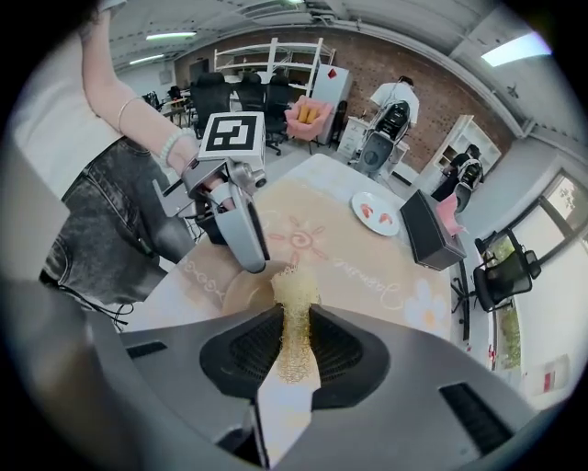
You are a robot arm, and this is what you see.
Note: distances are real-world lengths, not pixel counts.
Q: Now find how far point (386, 201) is from point (375, 258).
A: 25.7 centimeters
Q: Find the depth of point (288, 142).
A: 235.5 centimeters
Q: the depth at point (386, 201)?
A: 41.7 centimeters
Q: Please report the distance between the lens and point (230, 258).
A: 22.5 centimeters
Q: hey which is further back, point (305, 316) or point (299, 116)
A: point (299, 116)
Q: Is point (299, 331) more than 8 centimeters from where the picture was taken?
A: yes
Q: How far apart, point to point, are point (230, 258) and point (299, 116)?
A: 274.5 centimeters
Q: More than 20 centimeters between the camera and point (375, 258)?
A: yes
